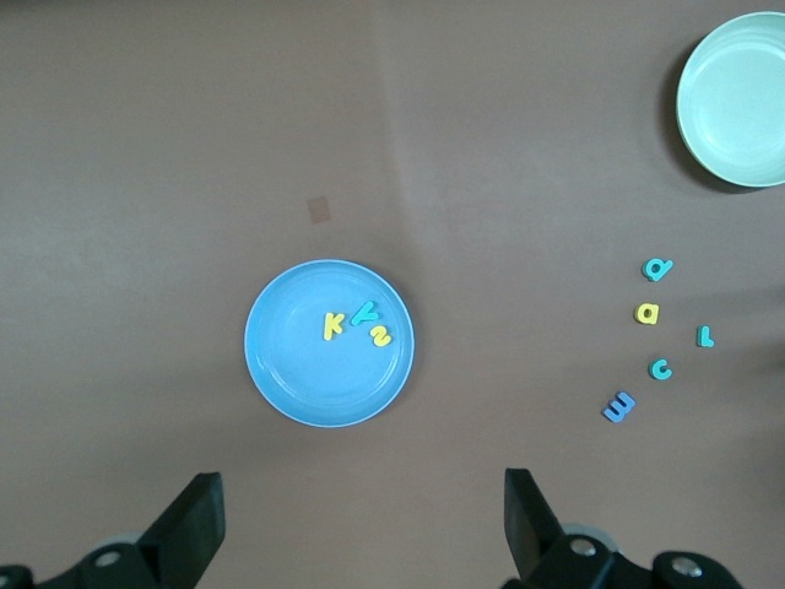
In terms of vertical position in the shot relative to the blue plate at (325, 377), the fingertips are further down.
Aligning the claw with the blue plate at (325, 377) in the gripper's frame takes 7.6 cm to the left and 6.7 cm down.
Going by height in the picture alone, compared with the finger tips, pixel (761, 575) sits lower.
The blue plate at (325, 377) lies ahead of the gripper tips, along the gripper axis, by 40.6 cm.
